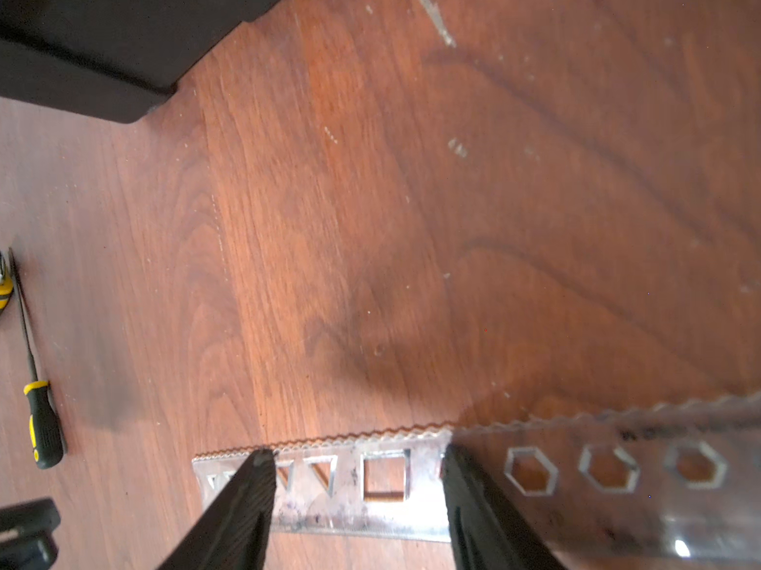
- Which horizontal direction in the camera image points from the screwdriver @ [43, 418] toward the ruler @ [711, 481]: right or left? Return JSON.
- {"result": "right"}
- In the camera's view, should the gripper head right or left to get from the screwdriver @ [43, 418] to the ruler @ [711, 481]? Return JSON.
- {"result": "right"}
